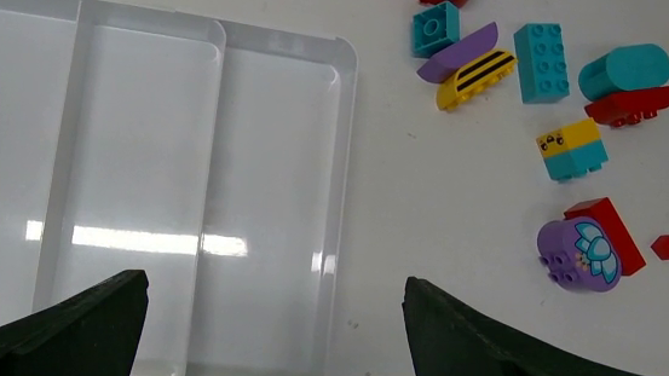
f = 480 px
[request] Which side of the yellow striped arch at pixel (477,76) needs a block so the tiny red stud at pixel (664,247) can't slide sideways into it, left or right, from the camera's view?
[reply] right
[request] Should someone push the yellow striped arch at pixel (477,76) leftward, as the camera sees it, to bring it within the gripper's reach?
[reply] yes
